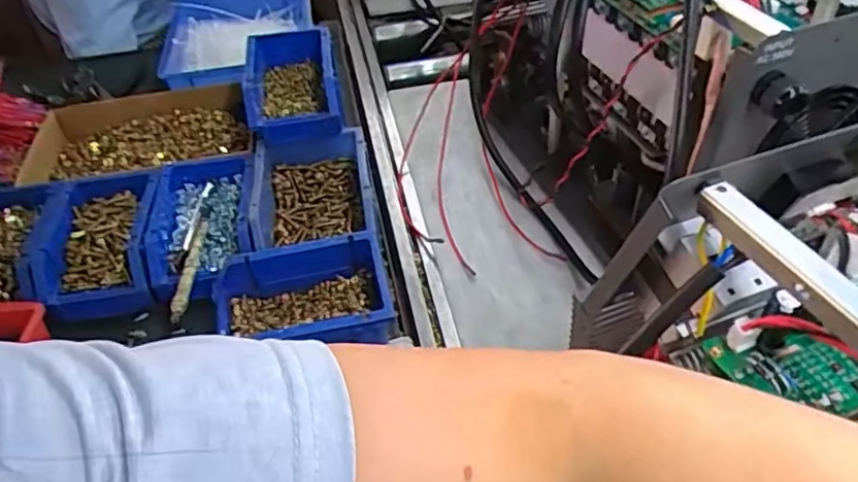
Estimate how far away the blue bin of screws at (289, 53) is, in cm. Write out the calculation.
Endpoints: (285, 32), (300, 140)
Physical size: about 12.9 cm
Size in pixels = sqrt((300 - 285)^2 + (140 - 32)^2) = 109 px
Focal length: about 650 px
Depth = focal length * physical size / size in pixels = 650 * 12.9 / 109 = 76.9 cm
